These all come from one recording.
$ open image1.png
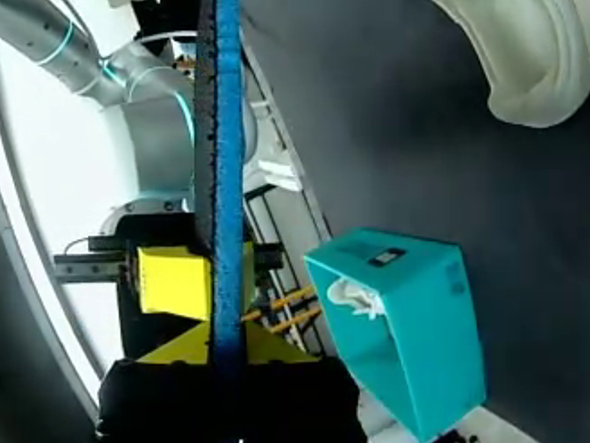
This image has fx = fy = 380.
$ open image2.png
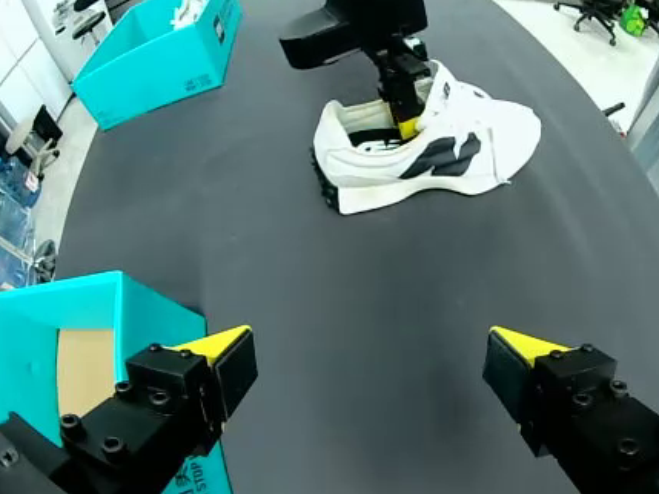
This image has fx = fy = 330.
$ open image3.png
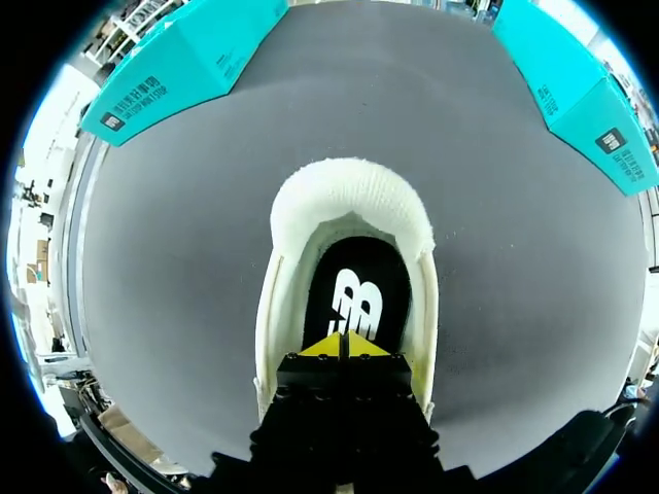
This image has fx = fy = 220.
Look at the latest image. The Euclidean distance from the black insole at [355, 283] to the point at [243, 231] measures 11 centimetres.
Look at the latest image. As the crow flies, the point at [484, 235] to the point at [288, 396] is 18 centimetres.
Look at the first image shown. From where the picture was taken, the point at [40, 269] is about 263 centimetres away.
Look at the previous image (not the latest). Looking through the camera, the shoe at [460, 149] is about 31 centimetres away.
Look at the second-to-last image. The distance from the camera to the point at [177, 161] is 45 centimetres.
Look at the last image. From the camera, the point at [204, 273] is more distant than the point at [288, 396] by 11 centimetres.
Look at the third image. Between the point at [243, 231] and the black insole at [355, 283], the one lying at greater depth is the point at [243, 231].
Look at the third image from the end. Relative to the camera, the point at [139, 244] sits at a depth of 20 centimetres.
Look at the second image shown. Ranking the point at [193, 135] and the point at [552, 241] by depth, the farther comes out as the point at [193, 135].
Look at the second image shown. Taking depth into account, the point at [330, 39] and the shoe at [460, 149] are 19 centimetres apart.
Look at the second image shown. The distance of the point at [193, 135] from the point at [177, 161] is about 5 centimetres.
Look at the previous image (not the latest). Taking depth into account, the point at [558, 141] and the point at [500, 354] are 43 centimetres apart.
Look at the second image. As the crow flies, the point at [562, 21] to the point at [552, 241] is 289 centimetres.
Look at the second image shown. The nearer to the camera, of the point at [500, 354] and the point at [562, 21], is the point at [500, 354].
